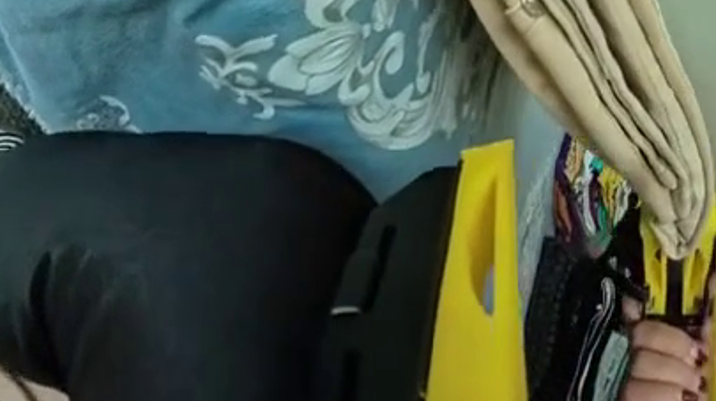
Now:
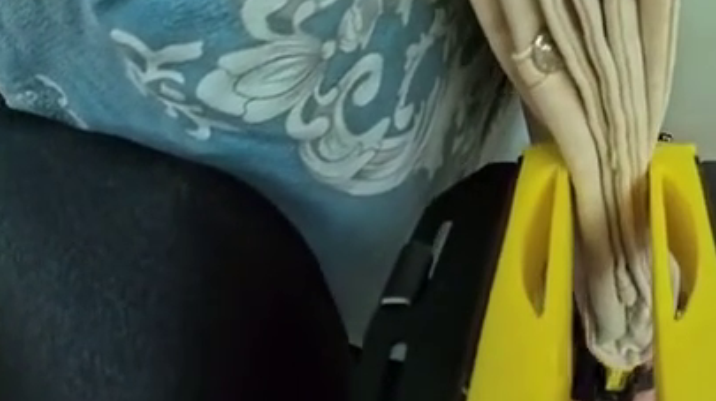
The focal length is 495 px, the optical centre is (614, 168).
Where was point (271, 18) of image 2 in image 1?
[325, 10]
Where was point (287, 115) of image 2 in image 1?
[338, 86]
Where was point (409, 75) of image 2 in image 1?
[423, 48]
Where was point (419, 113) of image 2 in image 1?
[434, 80]
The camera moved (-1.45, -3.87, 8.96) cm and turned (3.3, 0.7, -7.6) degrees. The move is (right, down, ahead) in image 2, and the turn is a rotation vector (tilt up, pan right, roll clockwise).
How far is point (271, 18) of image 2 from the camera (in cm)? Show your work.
In image 1: (325, 10)
Lens distortion: too large to triangulate
Depth ≈ 19.5 cm
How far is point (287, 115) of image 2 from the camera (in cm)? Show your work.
In image 1: (338, 86)
Lens distortion: too large to triangulate
Depth ≈ 24.2 cm
